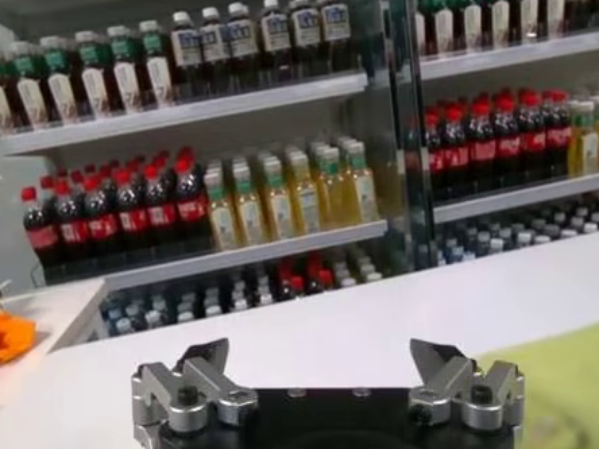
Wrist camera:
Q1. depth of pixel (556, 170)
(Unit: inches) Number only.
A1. 47.5

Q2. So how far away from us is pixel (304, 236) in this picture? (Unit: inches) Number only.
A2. 44.0

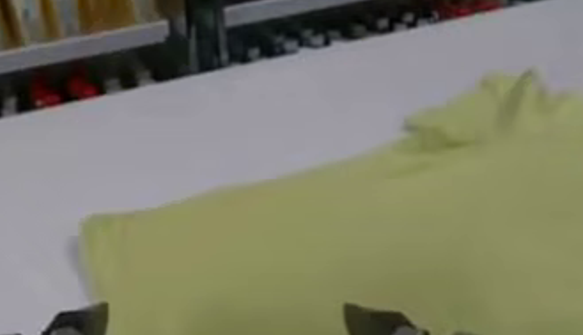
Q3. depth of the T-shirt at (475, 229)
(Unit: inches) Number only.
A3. 16.2

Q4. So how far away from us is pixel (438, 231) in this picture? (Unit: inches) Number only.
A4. 16.1

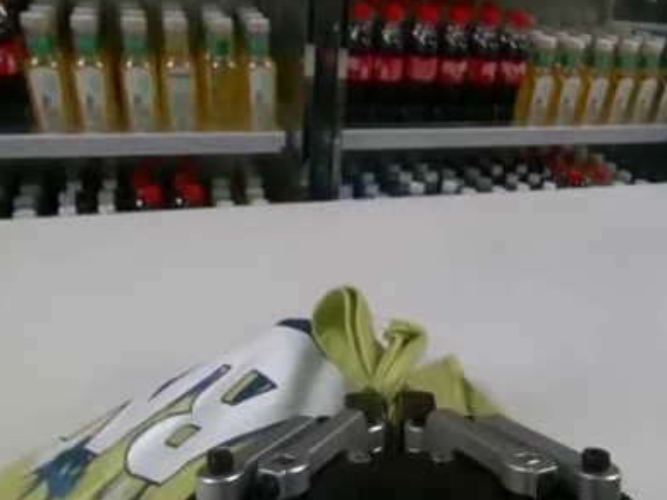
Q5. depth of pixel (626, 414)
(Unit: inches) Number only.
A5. 14.2

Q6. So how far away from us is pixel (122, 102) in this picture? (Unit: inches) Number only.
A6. 40.6

